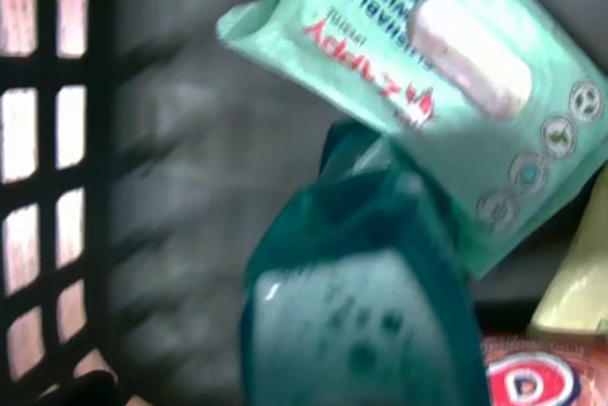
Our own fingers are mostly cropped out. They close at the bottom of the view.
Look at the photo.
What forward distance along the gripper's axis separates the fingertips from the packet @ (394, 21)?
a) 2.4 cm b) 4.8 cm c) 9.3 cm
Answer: c
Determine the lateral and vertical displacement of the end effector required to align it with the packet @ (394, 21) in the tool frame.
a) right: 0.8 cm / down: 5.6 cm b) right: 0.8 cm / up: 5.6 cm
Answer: b
